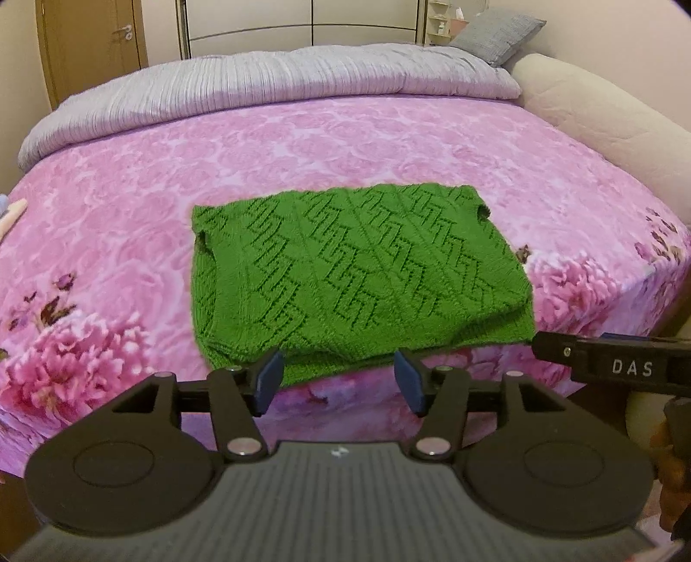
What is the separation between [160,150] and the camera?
2.183 feet

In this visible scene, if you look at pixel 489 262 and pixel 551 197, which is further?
pixel 551 197

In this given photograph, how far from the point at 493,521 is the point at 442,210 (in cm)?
40.8

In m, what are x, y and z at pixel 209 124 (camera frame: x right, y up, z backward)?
(-0.356, 0.419, -0.765)

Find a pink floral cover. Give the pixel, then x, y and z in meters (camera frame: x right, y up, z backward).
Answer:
(388, 151), at (0.105, 0.263, -0.635)

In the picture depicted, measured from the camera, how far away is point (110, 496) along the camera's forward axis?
37 mm

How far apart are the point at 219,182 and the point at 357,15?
80.94 inches

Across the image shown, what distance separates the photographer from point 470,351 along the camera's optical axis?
0.298 meters

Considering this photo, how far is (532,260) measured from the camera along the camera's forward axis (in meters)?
0.379

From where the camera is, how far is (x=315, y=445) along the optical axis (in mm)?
61

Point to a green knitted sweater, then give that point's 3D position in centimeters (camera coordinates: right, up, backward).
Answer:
[350,276], at (1.1, 0.0, -32.2)

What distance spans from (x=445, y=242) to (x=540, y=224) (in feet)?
0.728

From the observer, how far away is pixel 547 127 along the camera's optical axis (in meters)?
0.884

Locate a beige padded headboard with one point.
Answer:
(605,126)

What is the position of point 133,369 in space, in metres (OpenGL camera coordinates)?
(-0.200, -0.090, -0.260)

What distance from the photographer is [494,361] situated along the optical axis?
327 millimetres

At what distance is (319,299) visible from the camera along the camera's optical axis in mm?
297

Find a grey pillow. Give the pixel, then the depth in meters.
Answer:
[496, 30], 0.969 meters

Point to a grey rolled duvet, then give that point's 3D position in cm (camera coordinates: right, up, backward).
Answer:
(258, 87), at (-24.5, 58.3, -84.5)

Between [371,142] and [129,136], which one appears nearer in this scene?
[371,142]

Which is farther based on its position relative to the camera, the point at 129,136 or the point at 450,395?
the point at 129,136

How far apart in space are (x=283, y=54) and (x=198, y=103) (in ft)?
1.385
